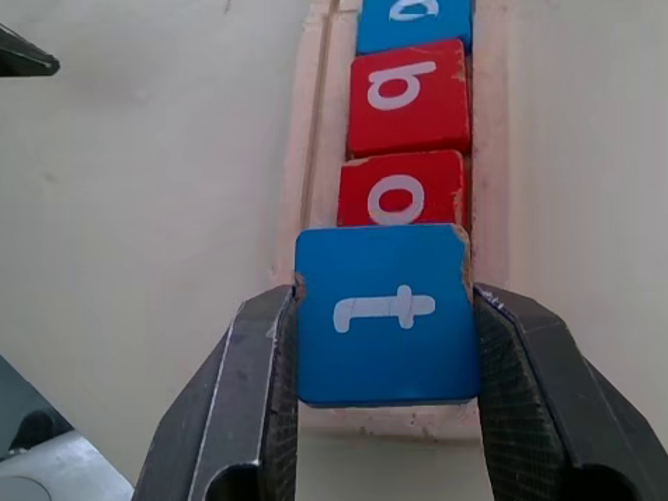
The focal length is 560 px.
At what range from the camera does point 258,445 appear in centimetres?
6.0

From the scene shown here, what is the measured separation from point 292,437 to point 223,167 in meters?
0.11

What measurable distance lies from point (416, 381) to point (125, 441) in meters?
0.10

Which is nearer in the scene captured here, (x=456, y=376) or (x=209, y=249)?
(x=456, y=376)

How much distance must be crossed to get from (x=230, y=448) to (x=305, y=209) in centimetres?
9.9

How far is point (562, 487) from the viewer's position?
0.191 feet

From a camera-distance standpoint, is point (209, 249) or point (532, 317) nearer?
point (532, 317)

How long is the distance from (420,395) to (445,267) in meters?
0.02

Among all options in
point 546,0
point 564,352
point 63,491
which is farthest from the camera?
point 63,491

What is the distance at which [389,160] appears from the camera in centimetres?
13.7

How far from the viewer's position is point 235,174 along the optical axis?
0.555ft

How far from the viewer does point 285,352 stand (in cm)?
8.0

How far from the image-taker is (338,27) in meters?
0.17

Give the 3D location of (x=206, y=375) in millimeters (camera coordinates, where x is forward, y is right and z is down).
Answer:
(70, -16, 16)

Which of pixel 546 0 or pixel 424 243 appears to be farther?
pixel 546 0

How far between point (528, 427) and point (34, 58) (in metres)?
0.17

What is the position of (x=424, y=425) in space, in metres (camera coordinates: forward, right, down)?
(0.110, 0.018, 0.035)

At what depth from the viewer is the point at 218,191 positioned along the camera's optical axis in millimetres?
170

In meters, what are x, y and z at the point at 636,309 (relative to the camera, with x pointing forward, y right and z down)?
(0.121, 0.067, 0.013)

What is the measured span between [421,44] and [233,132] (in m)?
0.06

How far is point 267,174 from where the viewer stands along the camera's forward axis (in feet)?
0.54

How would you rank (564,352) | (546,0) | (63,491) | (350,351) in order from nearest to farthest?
(564,352) < (350,351) < (546,0) < (63,491)

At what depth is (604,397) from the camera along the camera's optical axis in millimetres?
64
